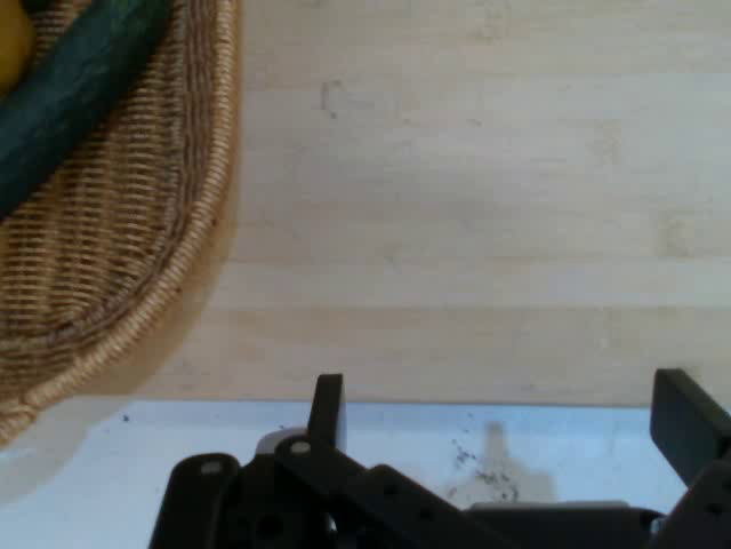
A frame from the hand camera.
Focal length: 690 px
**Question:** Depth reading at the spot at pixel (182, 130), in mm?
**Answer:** 357mm

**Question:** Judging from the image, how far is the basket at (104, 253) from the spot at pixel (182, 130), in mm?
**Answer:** 74mm

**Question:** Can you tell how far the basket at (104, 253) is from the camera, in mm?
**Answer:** 353mm

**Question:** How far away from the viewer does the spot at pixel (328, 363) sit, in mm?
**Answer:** 349mm

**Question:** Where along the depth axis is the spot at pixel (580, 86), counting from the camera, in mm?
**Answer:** 362mm

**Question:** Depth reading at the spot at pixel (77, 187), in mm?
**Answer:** 361mm

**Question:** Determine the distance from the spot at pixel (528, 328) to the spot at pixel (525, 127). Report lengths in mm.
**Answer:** 105mm

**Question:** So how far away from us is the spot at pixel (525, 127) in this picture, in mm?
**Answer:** 361mm

